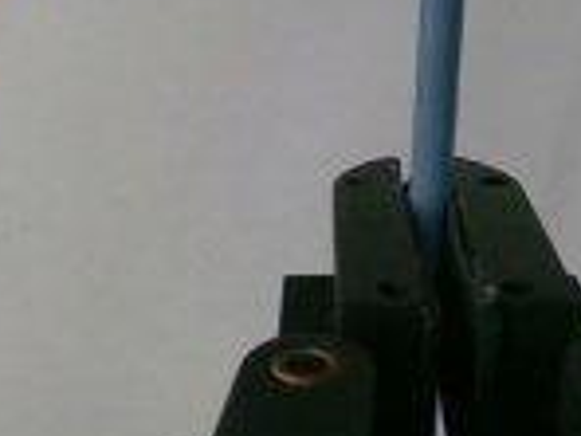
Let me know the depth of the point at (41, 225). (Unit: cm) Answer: approx. 35.4 centimeters
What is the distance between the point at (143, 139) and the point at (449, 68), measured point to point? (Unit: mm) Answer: approx. 250 millimeters
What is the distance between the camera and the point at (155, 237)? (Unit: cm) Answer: approx. 30.6 centimeters
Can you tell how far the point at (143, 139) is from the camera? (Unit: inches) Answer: approx. 12.9 inches
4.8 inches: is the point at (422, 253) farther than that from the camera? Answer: no
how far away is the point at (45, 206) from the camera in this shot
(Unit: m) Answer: approx. 0.355 meters
